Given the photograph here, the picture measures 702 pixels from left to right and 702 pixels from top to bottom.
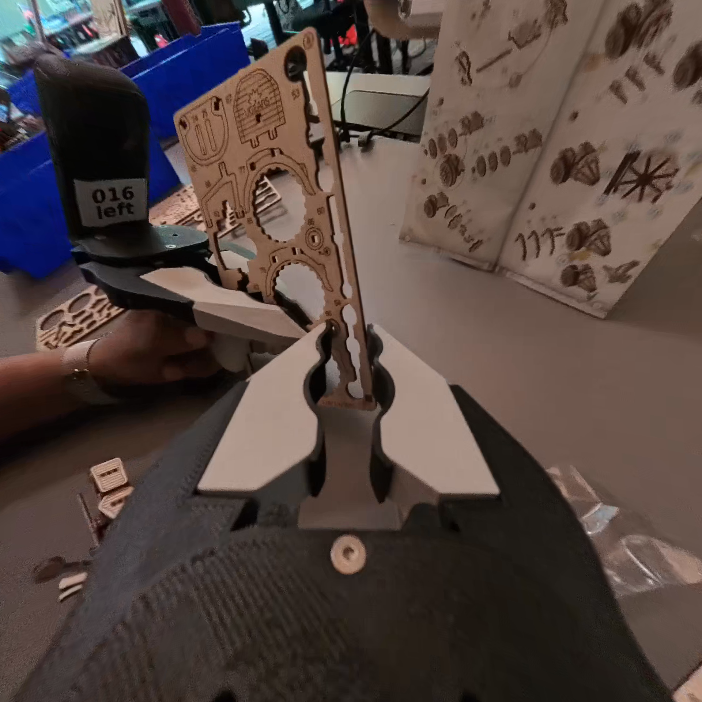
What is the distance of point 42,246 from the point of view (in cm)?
42.3

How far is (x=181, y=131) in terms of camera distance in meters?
0.153

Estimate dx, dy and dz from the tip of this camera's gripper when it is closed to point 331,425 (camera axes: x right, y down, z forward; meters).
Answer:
(-0.014, 0.068, 0.060)

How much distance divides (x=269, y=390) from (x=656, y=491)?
0.201 m

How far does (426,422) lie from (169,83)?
2.850 feet

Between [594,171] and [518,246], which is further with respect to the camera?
[518,246]

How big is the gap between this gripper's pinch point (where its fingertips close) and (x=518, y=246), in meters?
0.163

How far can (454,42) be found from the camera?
189 millimetres

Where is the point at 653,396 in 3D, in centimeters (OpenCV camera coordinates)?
(17.8, 2.7, 17.3)

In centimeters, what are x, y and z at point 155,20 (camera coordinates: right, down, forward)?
(-221.2, -373.6, 332.7)

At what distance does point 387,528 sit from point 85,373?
0.243 metres

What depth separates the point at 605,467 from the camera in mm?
161

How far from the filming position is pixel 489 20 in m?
0.175

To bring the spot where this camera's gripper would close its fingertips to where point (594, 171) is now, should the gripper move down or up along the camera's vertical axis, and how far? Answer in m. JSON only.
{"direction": "up", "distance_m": 0.095}

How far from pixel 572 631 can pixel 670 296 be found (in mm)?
258

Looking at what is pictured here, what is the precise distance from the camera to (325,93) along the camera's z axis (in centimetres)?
11.7

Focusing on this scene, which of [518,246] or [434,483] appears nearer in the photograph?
[434,483]

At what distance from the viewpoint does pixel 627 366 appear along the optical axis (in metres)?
0.185

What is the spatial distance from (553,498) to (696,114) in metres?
0.212

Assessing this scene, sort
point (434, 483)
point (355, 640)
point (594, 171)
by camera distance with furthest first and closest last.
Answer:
point (594, 171) > point (434, 483) > point (355, 640)

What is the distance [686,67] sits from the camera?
0.465 feet

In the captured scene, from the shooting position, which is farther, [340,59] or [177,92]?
[340,59]

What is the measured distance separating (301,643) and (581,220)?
0.254 metres

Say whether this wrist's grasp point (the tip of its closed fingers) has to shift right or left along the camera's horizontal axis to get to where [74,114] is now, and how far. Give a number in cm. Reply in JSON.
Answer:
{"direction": "left", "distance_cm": 13.7}

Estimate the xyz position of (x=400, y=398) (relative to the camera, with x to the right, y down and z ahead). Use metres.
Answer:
(0.015, 0.014, 0.089)

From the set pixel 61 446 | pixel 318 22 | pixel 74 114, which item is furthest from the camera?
pixel 318 22

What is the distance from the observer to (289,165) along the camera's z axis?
134mm
